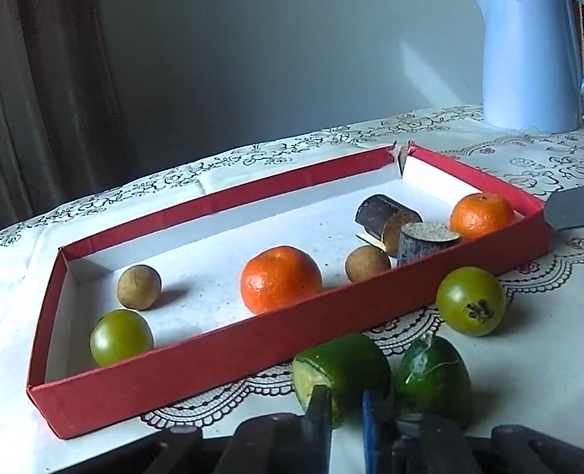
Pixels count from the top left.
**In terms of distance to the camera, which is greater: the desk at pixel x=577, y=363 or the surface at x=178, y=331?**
the surface at x=178, y=331

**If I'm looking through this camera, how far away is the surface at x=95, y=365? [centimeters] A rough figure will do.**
24cm

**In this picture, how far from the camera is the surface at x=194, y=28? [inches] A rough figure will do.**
45in

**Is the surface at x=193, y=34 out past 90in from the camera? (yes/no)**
no

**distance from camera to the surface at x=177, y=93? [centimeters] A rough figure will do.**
123cm

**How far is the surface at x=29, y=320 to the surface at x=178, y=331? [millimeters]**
148mm

